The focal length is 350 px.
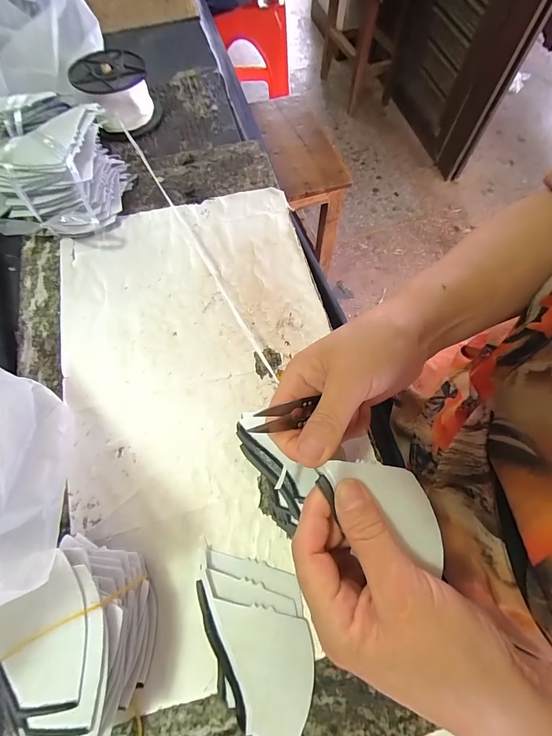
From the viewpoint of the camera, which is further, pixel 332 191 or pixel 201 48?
pixel 332 191

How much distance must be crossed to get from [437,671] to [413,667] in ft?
0.03

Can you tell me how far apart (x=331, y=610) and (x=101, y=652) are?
126mm

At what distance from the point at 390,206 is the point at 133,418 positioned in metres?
1.47

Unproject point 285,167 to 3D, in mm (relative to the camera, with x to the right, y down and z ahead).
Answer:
(22, -453, 782)

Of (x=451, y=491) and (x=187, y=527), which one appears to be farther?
(x=451, y=491)

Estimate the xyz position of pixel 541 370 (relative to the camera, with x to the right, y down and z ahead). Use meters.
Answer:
(0.187, 0.002, 0.244)

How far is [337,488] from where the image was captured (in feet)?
0.64

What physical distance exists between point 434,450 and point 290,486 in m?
0.17

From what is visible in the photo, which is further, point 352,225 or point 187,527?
point 352,225

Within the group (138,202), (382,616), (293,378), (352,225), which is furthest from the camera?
(352,225)

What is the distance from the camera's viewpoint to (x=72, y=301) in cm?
35.3

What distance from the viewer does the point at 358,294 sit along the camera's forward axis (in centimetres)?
125.9

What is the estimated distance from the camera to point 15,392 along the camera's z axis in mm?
249

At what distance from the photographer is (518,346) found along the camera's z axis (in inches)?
10.97

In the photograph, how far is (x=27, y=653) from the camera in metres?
0.18

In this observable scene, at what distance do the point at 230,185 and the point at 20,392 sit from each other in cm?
31.9

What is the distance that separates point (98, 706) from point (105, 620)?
0.04 meters

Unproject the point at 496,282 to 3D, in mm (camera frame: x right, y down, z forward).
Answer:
(166, -65, 262)

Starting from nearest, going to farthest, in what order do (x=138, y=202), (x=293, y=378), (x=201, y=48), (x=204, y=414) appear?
(x=293, y=378)
(x=204, y=414)
(x=138, y=202)
(x=201, y=48)

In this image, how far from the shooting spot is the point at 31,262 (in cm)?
37.2

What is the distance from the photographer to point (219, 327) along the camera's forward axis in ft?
1.12

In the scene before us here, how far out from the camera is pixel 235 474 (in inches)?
11.27
